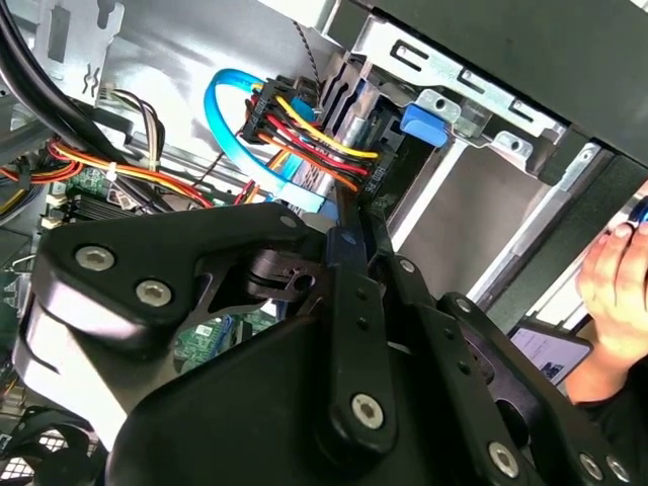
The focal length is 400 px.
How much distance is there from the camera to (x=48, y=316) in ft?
0.227

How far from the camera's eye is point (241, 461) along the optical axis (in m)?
0.056

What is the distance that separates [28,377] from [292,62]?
25.2 cm

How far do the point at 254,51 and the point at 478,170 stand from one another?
167mm

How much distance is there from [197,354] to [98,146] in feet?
0.801

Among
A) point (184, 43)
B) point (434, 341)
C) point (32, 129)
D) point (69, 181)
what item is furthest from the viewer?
point (69, 181)

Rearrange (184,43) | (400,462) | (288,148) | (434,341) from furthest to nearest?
(184,43) > (288,148) > (434,341) > (400,462)

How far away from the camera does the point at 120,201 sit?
27.5cm

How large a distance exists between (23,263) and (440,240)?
0.992 feet

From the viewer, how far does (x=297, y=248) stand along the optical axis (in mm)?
110

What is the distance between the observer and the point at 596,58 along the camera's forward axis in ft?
0.410

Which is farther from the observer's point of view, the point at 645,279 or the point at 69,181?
the point at 645,279

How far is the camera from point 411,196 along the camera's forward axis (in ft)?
0.546

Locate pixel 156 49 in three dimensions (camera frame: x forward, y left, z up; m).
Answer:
(0.265, 0.111, 0.128)

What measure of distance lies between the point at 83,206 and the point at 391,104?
246 millimetres

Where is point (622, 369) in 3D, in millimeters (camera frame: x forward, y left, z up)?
(452, -342, -147)

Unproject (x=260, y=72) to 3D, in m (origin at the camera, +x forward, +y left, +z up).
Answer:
(0.278, 0.043, 0.117)

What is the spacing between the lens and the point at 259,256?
10.4cm

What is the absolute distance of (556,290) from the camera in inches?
16.20

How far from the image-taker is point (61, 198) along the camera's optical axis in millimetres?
276

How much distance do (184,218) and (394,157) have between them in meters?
0.085

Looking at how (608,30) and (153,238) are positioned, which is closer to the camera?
(153,238)
